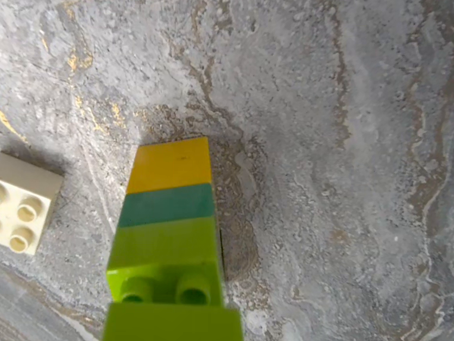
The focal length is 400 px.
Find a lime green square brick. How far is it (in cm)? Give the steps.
Location: (166, 266)
Edge pixels: (108, 261), (220, 261)
Span in pixels = 220 - 108 = 112 px
Physical span ≈ 3.2 cm
Distance from the camera = focal length * physical span / span in pixels = 400 * 3.2 / 112 = 11.4 cm
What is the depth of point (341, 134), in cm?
17.5
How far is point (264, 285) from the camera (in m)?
0.210
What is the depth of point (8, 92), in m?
0.173
